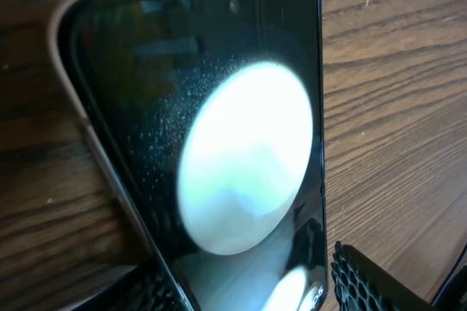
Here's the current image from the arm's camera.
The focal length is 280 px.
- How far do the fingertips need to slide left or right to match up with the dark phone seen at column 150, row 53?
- 1.0 inches to the left
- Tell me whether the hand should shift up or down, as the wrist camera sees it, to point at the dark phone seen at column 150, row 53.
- up
